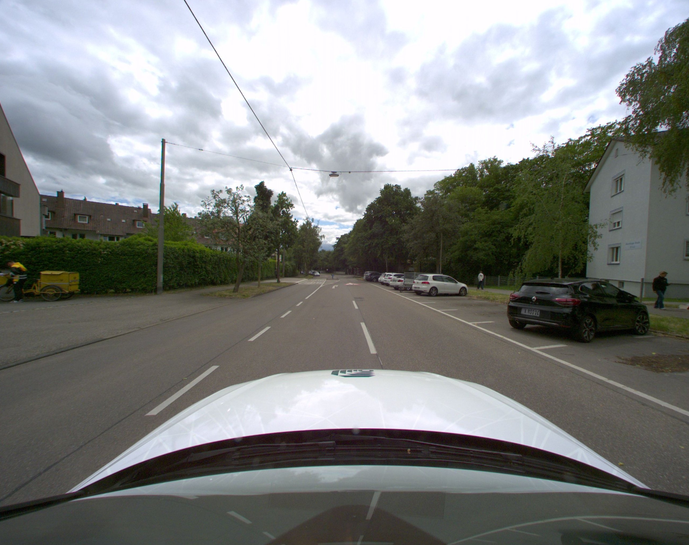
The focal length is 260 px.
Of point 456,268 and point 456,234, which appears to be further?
point 456,268

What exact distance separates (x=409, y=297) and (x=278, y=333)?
10.6 metres

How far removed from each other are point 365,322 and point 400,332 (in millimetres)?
1556

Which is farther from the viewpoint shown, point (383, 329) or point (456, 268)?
point (456, 268)

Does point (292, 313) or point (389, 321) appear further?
point (292, 313)

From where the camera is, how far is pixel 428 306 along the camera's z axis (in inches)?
460

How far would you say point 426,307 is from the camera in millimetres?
11139

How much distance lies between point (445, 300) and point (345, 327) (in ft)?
29.5

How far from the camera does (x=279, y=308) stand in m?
11.1

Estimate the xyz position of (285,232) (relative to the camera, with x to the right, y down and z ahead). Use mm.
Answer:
(-6691, -4539, 29601)

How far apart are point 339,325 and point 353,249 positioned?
5313 centimetres

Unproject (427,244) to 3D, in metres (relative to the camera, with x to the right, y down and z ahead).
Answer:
(8.05, -2.66, 25.10)

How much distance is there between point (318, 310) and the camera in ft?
34.0

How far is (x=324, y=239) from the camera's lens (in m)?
75.1

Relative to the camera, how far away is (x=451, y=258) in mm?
30274

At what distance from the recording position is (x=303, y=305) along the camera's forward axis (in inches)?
471

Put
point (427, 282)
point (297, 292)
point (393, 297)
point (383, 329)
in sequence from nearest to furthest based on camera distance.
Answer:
point (383, 329)
point (393, 297)
point (427, 282)
point (297, 292)

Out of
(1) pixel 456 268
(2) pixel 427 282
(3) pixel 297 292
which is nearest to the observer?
(2) pixel 427 282

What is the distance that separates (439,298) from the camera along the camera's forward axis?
15.6 meters

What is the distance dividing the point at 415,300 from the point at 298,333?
347 inches

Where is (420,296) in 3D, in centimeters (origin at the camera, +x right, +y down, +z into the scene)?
(497, 152, 1682)

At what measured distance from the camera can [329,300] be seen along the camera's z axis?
13.8 m

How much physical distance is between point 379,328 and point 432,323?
1.87m
